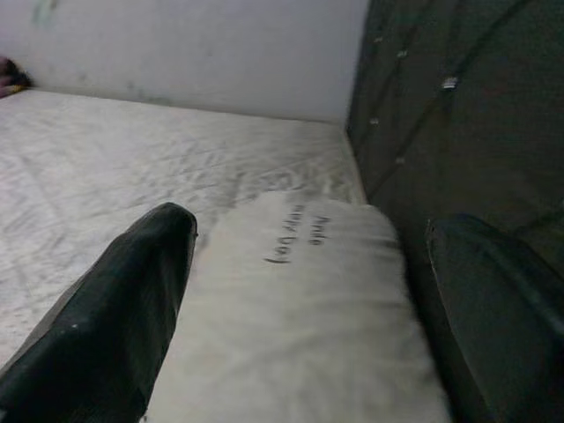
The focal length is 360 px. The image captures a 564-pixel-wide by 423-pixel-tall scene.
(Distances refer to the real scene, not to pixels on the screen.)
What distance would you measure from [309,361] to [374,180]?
0.564m

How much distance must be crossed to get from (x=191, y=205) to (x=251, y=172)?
0.219 meters

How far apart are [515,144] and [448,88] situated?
18.3 centimetres

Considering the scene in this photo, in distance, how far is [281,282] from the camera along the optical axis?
1.337 feet

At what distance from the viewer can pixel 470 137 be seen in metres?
0.422

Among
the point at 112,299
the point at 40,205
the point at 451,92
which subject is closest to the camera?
the point at 112,299

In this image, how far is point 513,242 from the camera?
78 mm

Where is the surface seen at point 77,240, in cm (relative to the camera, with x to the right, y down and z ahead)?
(-39.0, 6.2, 67.2)

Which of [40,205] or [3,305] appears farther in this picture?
[40,205]

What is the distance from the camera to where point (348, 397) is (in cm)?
30.2

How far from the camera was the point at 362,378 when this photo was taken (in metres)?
0.318

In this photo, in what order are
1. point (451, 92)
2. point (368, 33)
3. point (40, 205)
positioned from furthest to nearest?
point (368, 33) → point (40, 205) → point (451, 92)

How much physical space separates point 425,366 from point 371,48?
898 mm

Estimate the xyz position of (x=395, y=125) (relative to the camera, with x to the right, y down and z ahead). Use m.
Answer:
(0.219, -0.161, 0.705)

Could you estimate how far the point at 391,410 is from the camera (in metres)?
0.302

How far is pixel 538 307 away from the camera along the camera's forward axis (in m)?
0.063

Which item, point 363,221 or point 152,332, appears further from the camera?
point 363,221

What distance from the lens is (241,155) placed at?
1.047 metres

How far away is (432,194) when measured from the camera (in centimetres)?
50.9

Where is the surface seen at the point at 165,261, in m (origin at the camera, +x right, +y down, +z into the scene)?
(-0.026, 0.012, 0.079)

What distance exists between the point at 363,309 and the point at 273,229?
0.172 m

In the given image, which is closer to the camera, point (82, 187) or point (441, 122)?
point (441, 122)

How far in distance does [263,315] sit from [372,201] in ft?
1.672
